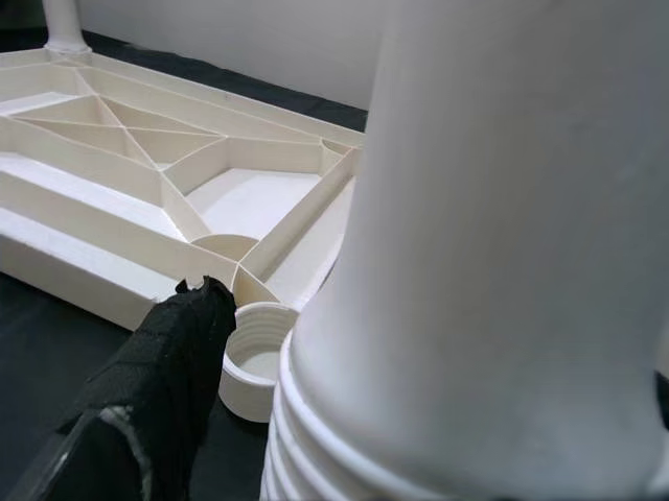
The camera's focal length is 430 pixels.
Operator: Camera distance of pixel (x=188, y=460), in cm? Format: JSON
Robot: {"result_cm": 7.2}
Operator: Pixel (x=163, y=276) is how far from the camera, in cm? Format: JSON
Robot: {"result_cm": 26.2}
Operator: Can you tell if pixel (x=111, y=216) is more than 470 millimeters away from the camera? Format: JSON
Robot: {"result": false}
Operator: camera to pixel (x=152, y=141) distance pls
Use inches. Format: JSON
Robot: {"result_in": 15.7}
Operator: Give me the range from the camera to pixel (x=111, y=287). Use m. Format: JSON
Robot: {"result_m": 0.231}
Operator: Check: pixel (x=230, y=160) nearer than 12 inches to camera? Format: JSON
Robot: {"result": false}
